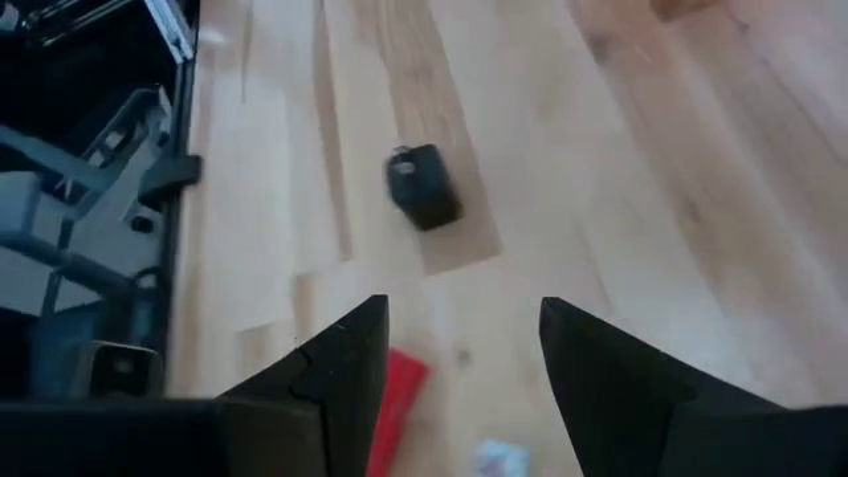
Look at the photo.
How much should the hand move in the plane at right angles to the fingers to point right at the red block?
a: 2.0 cm to the left and 8.1 cm down
b: 2.0 cm to the left and 8.1 cm up
-> a
In this wrist-cam shot, is the black charger cube on the left or the right side of the fingers?
a: right
b: left
-> b
How much further along its pointing direction must the tool tip go to reach the level of the red block?
a: 8.4 cm
b: 37.0 cm
c: 17.7 cm
-> a
What is the projected distance from the fingertips to the black charger cube along the approach direction?
a: 12.7 cm
b: 6.6 cm
-> a
